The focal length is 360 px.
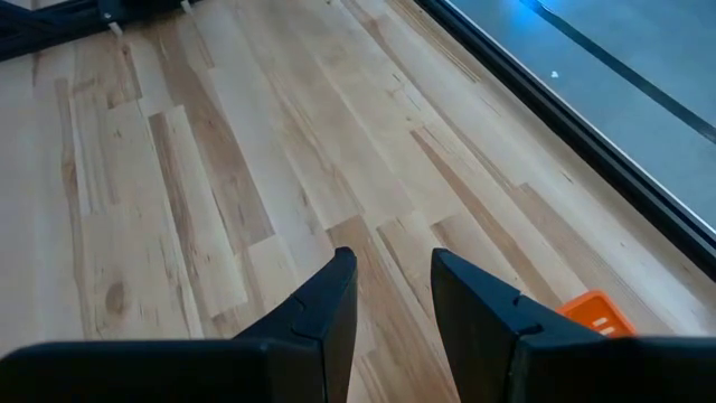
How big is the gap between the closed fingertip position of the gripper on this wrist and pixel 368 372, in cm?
21.2

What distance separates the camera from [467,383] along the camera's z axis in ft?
0.26

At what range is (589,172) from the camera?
1.216 feet

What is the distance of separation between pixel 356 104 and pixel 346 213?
0.15m

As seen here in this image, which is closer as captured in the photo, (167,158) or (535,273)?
(535,273)

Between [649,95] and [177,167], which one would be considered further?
[649,95]

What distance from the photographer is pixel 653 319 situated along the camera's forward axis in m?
0.29

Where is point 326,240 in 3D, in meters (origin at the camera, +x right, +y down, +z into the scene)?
(-0.038, 0.037, 0.346)

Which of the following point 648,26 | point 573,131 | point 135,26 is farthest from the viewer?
point 648,26

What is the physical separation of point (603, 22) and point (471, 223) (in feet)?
7.00

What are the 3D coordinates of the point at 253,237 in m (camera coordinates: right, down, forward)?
(-0.109, 0.036, 0.351)

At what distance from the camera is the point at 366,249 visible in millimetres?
339

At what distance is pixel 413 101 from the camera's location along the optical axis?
435 millimetres

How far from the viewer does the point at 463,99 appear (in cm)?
43.3

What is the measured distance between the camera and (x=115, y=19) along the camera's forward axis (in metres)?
0.53

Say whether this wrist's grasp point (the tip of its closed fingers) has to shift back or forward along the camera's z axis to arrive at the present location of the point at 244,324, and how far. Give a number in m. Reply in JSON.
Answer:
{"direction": "forward", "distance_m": 0.200}

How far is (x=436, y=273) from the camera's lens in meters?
0.10

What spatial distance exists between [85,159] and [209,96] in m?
0.16

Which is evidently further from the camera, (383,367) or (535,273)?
(535,273)

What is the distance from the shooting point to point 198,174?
15.53 inches

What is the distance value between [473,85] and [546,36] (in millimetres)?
1756

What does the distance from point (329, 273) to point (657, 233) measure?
14.70 inches

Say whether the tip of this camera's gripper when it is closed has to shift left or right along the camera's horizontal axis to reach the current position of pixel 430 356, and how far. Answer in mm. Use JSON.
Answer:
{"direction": "right", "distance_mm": 41}

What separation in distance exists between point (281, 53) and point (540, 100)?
13.27 inches

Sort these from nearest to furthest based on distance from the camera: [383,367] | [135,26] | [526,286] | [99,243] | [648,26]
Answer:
[383,367], [526,286], [99,243], [135,26], [648,26]

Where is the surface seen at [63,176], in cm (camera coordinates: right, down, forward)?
(-34.0, -2.8, 40.1)

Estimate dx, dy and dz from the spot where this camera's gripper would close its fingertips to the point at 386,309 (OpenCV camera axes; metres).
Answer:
(0.007, 0.074, 0.201)
